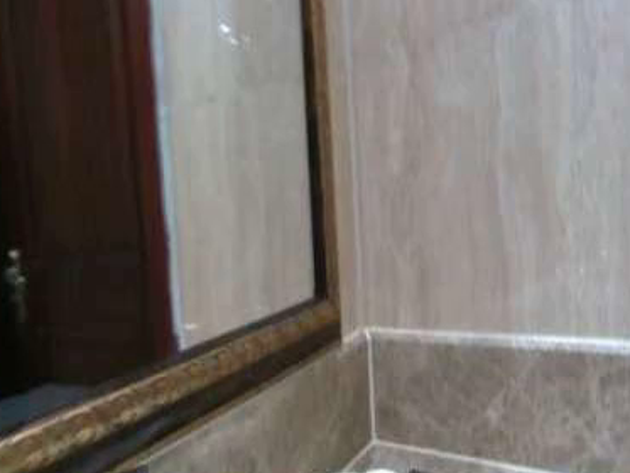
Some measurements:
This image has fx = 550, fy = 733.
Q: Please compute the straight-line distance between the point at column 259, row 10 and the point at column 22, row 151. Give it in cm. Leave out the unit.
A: 76.4
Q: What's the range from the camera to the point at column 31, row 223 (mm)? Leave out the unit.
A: 1279
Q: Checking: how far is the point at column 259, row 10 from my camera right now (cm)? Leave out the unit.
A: 83.4
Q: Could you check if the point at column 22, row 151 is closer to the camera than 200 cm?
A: yes
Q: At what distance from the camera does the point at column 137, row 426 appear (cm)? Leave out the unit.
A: 39.9
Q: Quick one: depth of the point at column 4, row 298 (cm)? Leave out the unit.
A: 129.8
